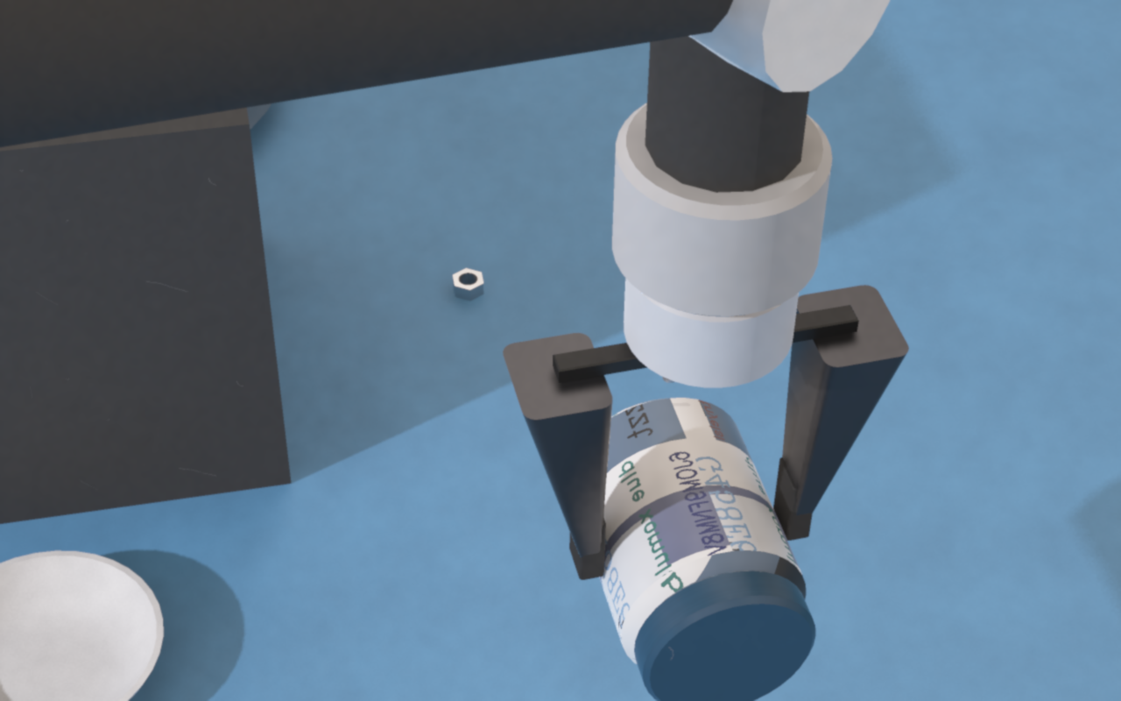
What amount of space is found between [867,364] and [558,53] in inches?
8.29

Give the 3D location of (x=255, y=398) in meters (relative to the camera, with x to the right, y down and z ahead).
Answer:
(-0.145, 0.023, 0.902)

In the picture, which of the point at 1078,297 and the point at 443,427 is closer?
the point at 443,427

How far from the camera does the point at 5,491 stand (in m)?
0.91

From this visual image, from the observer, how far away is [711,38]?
0.51 m

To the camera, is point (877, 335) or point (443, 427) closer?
point (877, 335)

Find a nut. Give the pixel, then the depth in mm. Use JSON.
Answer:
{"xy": [470, 279], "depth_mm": 1057}

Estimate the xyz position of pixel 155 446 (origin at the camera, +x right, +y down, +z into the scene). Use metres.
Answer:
(-0.194, 0.046, 0.910)

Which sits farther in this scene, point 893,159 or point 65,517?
point 893,159

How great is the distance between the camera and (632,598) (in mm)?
662

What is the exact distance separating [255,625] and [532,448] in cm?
17.2

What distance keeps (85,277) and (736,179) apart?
0.39 metres

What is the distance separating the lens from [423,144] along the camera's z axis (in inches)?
45.41

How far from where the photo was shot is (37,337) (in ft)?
2.79

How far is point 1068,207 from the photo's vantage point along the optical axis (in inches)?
44.04

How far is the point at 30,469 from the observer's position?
0.90 metres

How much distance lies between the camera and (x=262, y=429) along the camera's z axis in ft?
3.01

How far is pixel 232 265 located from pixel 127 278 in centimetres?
4.6
